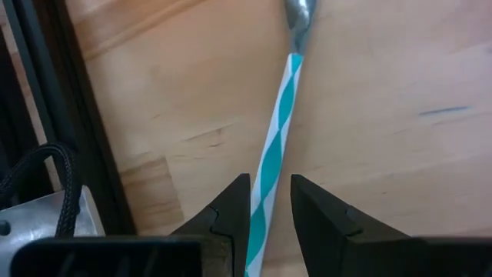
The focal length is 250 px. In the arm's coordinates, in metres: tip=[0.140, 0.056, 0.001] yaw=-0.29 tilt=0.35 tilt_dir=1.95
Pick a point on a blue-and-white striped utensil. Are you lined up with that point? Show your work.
Blue-and-white striped utensil: at (274, 154)
Going straight down, the gripper lands at: (274, 178)
Error right in the image ≈ -0.001 m
Error up in the image ≈ 0.012 m
Image right, in the arm's axes = (cos(yaw), sin(yaw)) = (cos(-0.29), sin(-0.29)) = (0.958, -0.286)
Image up, in the arm's axes = (-sin(yaw), cos(yaw)) = (0.286, 0.958)
Move = error right * image right + error up * image up = -0.001 * (0.958, -0.286) + 0.012 * (0.286, 0.958) = (0.002, 0.012) m
Goal = tip + move = (0.140, 0.056) + (0.002, 0.012) = (0.142, 0.068) m
Length of the move = sqrt(0.002^2 + 0.012^2) = 0.012 m
Lined up (within 0.02 m)? 0.012 < 0.02, so yes
